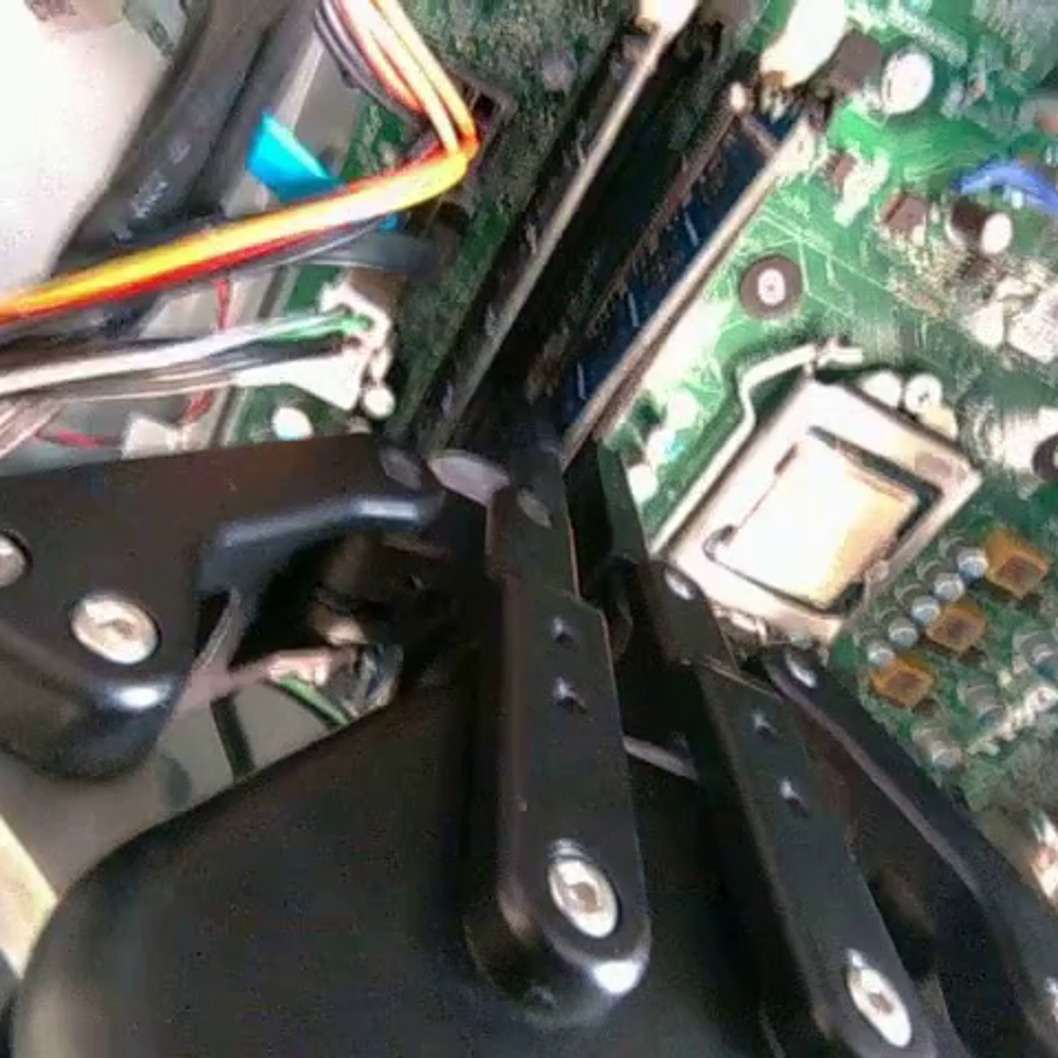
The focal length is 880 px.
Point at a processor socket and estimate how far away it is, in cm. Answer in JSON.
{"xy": [840, 490], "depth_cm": 18.0}
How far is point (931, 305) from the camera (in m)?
0.17
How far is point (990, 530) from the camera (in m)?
0.19
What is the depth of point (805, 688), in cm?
11.7
